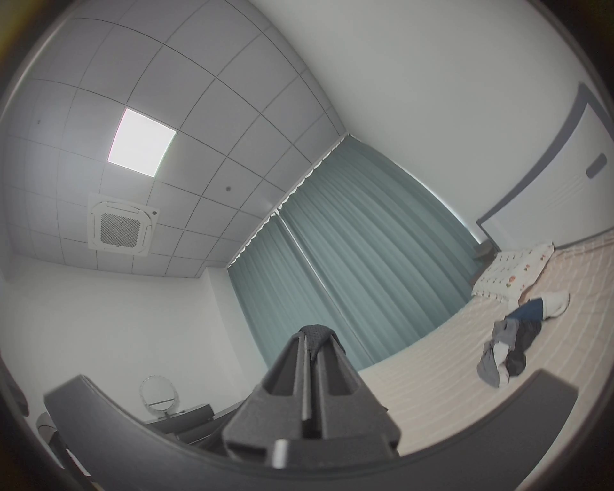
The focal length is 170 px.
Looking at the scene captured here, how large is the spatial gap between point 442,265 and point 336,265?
1208 mm

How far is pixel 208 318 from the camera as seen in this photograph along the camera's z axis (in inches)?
102.51

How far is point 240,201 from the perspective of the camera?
7.441ft

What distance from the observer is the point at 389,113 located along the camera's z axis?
42.71 inches

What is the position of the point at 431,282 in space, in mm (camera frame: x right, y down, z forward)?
(1299, 382, 1454)

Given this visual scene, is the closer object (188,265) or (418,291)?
(418,291)

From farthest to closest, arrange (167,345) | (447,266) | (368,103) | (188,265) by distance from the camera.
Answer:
(188,265) > (167,345) > (447,266) > (368,103)

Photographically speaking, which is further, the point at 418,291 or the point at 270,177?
the point at 270,177

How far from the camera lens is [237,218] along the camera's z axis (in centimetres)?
246.9

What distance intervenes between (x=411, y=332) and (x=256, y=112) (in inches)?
112.76

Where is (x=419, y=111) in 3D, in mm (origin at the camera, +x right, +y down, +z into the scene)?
(766, -912, 791)

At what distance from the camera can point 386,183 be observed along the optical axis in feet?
6.08

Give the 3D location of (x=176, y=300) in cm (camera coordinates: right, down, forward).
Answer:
(-226.8, 95.2, 235.4)

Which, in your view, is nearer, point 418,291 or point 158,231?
point 418,291

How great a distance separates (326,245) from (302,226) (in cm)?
49.9

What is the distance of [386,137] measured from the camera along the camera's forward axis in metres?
1.49

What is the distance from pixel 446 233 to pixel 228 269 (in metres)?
3.66

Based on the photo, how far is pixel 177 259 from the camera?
2.37 m

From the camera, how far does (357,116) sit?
1556 mm

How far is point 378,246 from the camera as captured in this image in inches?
71.33

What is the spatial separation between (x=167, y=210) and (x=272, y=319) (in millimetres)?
2149

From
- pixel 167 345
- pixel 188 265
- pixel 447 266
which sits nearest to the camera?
pixel 447 266

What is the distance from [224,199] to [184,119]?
1.15 meters
